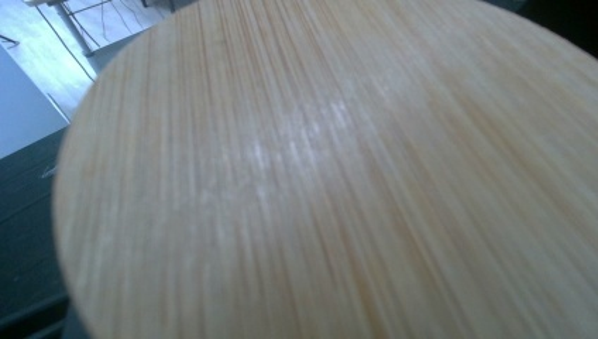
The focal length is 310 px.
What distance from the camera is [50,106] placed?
1.77 metres

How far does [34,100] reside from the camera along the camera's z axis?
1.72m

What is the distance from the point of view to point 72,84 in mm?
1998

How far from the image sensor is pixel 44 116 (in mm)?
1723

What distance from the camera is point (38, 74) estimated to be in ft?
6.90

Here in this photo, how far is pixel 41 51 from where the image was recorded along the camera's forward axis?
2256mm
